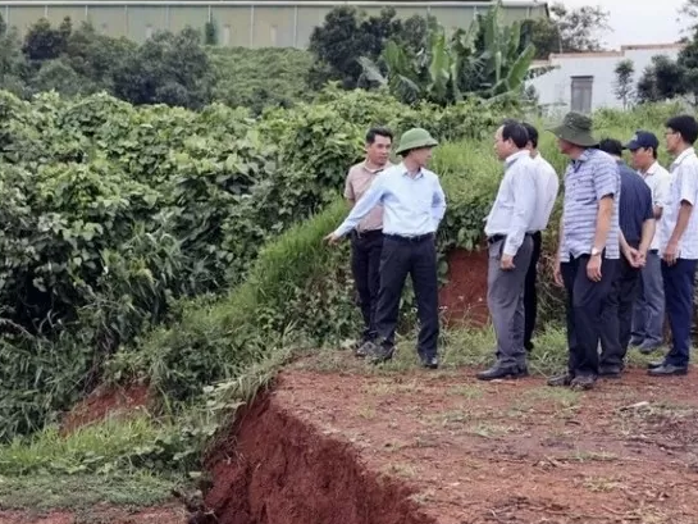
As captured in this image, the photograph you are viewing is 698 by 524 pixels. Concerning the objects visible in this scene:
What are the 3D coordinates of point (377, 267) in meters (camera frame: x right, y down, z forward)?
(0.20, 0.04, 9.23)

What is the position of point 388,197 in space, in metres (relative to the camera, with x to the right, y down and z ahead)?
(0.26, -0.42, 8.47)

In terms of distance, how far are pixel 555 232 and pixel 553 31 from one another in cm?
3213

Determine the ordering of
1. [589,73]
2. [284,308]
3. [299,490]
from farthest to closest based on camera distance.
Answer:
[589,73] → [284,308] → [299,490]

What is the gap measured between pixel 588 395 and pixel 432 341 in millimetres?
1491

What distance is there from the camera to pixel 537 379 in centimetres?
826

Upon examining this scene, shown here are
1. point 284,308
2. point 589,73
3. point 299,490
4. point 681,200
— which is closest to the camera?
point 299,490

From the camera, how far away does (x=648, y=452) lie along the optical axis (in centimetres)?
598

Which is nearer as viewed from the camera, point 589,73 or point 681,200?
point 681,200

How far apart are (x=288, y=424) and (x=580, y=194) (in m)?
2.20

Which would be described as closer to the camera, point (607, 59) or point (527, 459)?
point (527, 459)

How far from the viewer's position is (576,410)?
23.1 ft

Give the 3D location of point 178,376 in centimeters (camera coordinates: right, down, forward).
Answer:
(-144, 96, 1072)

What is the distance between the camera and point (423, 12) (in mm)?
49571

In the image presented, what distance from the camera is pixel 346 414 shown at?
7184 millimetres

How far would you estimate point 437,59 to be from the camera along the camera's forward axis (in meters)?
16.5

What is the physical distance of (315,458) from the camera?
6.80m

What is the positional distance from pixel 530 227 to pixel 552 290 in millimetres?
2813

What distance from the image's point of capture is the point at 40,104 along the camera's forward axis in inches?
618

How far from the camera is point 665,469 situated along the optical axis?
5583mm

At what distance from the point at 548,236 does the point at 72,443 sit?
4.40 meters

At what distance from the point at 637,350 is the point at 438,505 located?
4663mm
